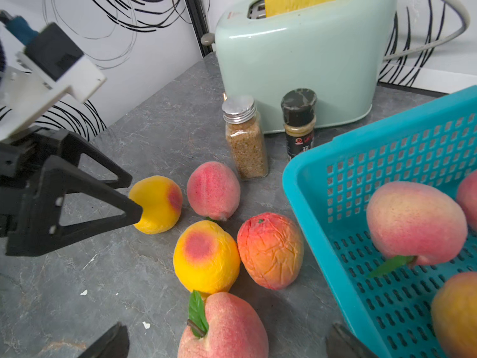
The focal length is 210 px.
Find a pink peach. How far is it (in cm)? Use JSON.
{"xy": [417, 225], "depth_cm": 17.6}
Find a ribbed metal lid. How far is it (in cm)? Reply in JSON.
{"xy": [239, 105], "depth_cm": 26.4}
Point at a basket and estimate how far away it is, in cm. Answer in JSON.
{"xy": [476, 128], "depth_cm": 21.1}
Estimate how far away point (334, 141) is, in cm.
20.7
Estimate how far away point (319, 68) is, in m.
0.279
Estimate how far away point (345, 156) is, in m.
0.205
